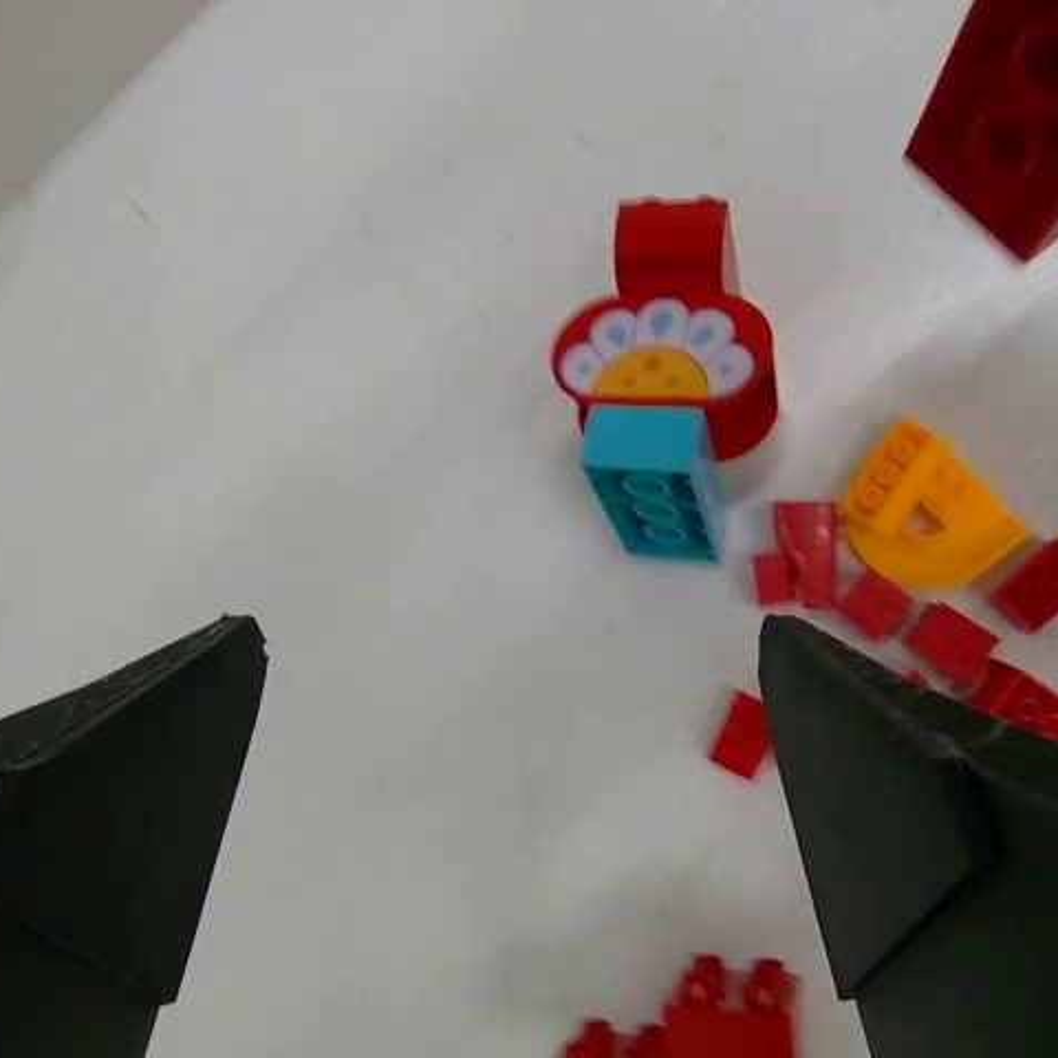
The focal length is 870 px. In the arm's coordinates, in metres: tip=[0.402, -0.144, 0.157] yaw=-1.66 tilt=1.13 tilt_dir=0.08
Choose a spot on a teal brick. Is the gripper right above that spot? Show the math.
Teal brick: at (651, 468)
Where the gripper would land: (669, 674)
Offset right in the image: about 0.011 m, ignoring height (the point only appears left of the landing spot because of the viewpoint)
Offset up in the image: about 0.050 m
Image right, in the arm's axes = (cos(yaw), sin(yaw)) = (cos(-1.66), sin(-1.66)) = (-0.089, -0.996)
Image up, in the arm's axes = (-sin(yaw), cos(yaw)) = (0.996, -0.089)
Move = offset right * image right + offset up * image up = 0.011 * (-0.089, -0.996) + 0.050 * (0.996, -0.089) = (0.049, -0.015) m
New position = tip + move = (0.402, -0.144) + (0.049, -0.015) = (0.451, -0.159) m
Length of the move = sqrt(0.049^2 + (-0.015)^2) = 0.051 m
Lined up (within 0.02 m)? 0.051 >= 0.02, so no
